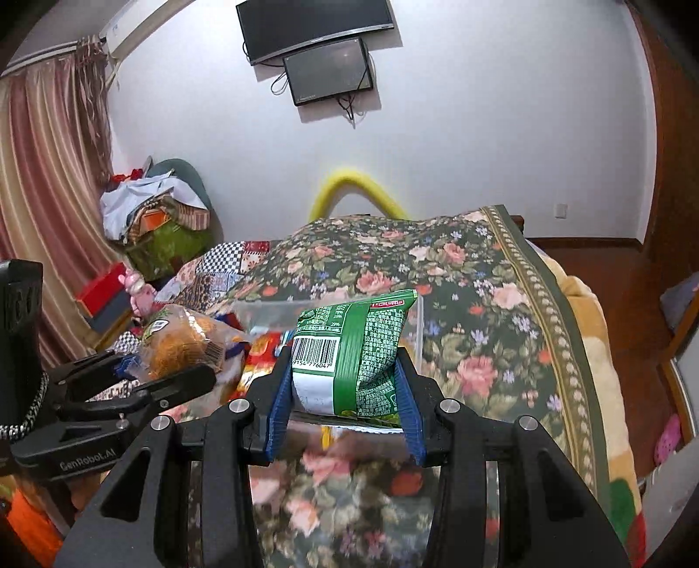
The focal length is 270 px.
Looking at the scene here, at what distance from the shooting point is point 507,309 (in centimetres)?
31.1

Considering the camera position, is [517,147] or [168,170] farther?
[168,170]

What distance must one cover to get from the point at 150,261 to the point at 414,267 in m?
1.56

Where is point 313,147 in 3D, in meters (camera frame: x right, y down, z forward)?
(-0.146, -0.752, 1.275)

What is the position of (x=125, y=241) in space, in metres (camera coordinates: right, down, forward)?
(-1.260, -0.286, 1.190)

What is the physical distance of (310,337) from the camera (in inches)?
4.28

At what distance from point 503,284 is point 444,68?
1195 millimetres

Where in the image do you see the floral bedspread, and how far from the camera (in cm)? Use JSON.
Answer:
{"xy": [494, 315], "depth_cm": 31.4}

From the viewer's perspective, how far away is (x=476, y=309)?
0.34m

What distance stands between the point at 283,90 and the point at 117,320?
1.34 meters

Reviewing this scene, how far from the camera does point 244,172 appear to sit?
1.42m

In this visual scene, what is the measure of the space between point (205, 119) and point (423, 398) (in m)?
1.77

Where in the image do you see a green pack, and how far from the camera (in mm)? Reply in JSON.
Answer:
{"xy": [354, 354], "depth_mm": 100}

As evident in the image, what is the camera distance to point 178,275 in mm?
1071

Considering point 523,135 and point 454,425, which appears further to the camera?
point 523,135

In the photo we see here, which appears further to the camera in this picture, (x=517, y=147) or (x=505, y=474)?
(x=517, y=147)

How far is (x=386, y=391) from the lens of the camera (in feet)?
0.32

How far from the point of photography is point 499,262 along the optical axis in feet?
1.33

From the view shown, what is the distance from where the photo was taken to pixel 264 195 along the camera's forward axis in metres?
1.49
